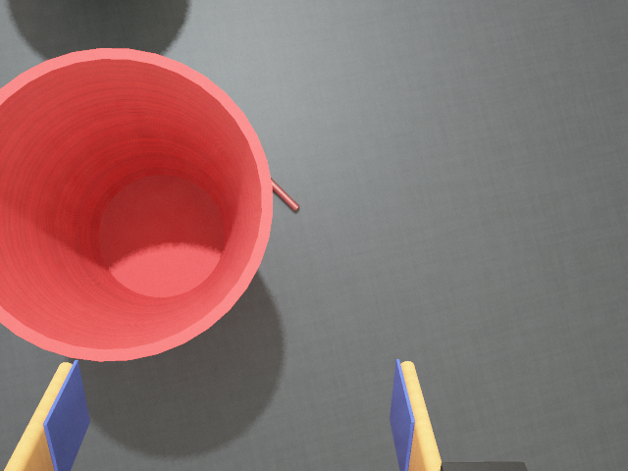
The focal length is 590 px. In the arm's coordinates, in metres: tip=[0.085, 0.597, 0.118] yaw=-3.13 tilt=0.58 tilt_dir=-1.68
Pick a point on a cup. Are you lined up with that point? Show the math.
Cup: pixel (125, 204)
Where the gripper would land: (240, 340)
Gap right in the image ≈ -0.049 m
Gap up in the image ≈ 0.058 m
Image right, in the arm's axes = (cos(yaw), sin(yaw)) = (cos(-3.13), sin(-3.13)) = (-1.000, -0.012)
Image up, in the arm's axes = (-sin(yaw), cos(yaw)) = (0.012, -1.000)
Move = gap right × image right + gap up × image up = -0.049 × (-1.000, -0.012) + 0.058 × (0.012, -1.000) = (0.050, -0.057) m
New position = tip + move = (0.085, 0.597) + (0.050, -0.057) = (0.135, 0.540) m
Length of the move = √(0.050² + (-0.057)²) = 0.076 m
Lined up (within 0.02 m)? 0.076 ≥ 0.02, so no
